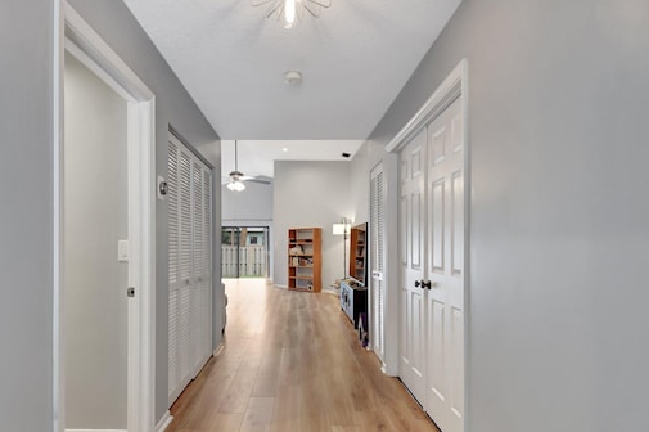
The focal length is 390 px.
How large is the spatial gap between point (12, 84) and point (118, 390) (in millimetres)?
1880

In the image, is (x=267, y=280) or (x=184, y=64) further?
(x=267, y=280)

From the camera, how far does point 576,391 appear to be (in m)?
1.23

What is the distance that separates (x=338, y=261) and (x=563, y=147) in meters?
8.76

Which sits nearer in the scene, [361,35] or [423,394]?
[361,35]

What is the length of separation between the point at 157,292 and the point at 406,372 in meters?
2.19

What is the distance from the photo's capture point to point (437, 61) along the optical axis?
2503 millimetres

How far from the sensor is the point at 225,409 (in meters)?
2.79

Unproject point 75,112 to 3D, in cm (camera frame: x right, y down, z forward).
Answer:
(-156, -65, 237)

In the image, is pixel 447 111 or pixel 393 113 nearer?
pixel 447 111

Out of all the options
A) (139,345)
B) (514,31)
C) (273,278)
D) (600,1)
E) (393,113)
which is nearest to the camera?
(600,1)

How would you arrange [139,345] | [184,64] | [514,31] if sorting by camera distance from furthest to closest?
[184,64], [139,345], [514,31]

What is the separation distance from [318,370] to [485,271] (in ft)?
7.95

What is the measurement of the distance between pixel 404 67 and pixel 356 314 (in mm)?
3586

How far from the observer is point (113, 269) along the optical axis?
2296mm

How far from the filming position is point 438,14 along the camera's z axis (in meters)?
2.26

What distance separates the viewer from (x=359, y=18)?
7.46 ft

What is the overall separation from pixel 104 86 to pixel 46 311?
1682mm

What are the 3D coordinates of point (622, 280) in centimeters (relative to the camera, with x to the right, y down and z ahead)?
(76, 17, 108)

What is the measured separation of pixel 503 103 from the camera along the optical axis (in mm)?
1730

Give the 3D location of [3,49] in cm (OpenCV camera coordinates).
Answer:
(-96, -50, 113)

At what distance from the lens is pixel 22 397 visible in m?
1.16

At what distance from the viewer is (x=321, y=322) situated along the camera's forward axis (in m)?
6.19
